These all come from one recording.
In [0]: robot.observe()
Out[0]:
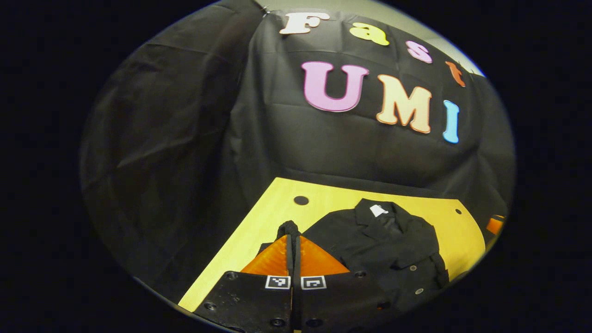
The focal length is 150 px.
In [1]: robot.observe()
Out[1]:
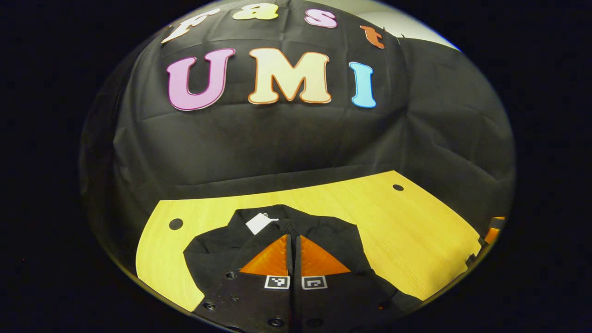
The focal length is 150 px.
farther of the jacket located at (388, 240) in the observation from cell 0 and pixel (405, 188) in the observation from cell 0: Pixel (405, 188) in the observation from cell 0.
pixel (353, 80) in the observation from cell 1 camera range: 0.51m.
